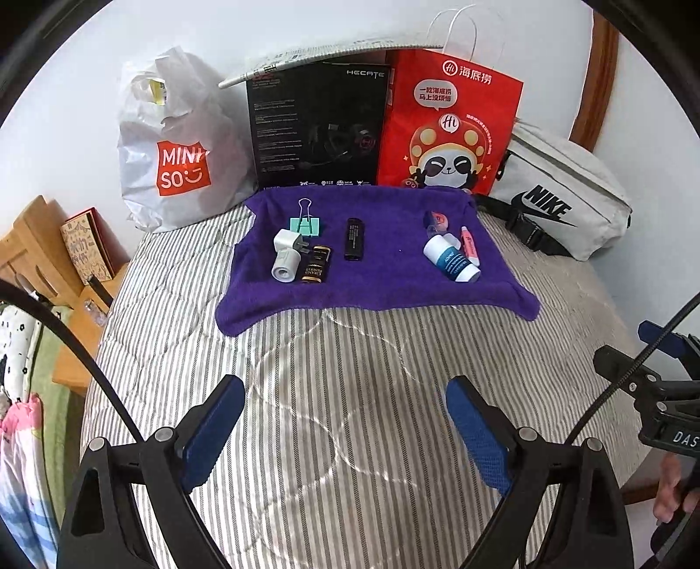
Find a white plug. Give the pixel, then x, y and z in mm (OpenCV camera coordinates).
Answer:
(285,242), at (-76, -78, 327)

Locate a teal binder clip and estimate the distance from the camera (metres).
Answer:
[305,223], 0.363 metres

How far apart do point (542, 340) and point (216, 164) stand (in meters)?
0.514

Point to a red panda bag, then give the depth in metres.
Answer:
(450,126), 0.343 metres

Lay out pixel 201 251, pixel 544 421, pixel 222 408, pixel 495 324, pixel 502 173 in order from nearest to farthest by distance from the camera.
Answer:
pixel 222 408 → pixel 544 421 → pixel 495 324 → pixel 201 251 → pixel 502 173

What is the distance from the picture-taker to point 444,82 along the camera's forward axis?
0.927 ft

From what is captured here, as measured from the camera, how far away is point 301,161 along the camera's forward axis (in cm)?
39.5

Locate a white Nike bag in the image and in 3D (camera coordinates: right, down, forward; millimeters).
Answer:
(564, 196), at (406, -200, 344)

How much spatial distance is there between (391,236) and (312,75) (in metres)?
0.273

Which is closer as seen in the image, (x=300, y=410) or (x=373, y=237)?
(x=300, y=410)

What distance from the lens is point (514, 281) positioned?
0.965 ft

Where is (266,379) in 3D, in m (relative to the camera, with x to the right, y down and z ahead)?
(-0.079, 0.075, 0.253)

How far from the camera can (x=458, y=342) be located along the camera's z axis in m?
0.285

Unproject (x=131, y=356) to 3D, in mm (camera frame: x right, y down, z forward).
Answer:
(-268, 65, 252)

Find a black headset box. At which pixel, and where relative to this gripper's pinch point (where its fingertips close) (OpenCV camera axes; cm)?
[316,126], offset (-4.5, -30.9, 21.7)

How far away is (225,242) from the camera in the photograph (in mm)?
370

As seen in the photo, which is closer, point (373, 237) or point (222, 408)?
point (222, 408)

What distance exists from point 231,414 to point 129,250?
0.767 meters

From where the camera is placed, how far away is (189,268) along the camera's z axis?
0.337 m

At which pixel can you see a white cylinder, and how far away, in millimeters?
(285, 268), 300 millimeters

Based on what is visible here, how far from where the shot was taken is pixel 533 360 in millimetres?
271

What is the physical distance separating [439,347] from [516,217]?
31.8 centimetres

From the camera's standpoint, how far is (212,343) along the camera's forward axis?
0.272 metres
